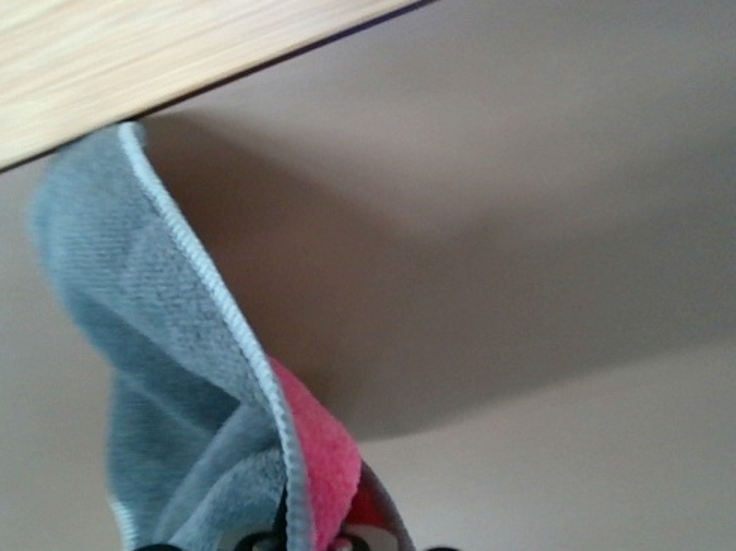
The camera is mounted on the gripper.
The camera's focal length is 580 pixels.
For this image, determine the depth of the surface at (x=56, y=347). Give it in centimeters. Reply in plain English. Roughly 24.3cm.
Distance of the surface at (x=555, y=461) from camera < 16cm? no
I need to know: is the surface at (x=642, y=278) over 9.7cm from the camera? yes
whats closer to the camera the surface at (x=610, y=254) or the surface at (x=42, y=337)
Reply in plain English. The surface at (x=610, y=254) is in front.
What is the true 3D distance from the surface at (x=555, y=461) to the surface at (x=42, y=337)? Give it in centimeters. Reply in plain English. roughly 22.2cm
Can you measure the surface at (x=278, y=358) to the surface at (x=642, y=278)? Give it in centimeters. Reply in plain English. Roughly 13.9cm.
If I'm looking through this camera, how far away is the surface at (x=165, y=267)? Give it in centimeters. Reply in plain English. Looks like 18.6cm.
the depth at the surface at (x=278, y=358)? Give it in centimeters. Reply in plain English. Roughly 23.3cm from the viewpoint.
